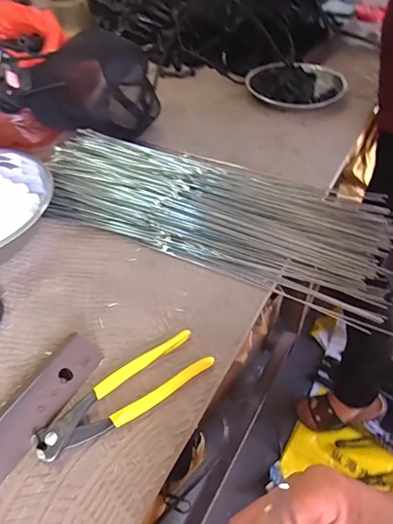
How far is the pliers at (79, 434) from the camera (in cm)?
37.0
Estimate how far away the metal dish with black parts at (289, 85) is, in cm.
78.9
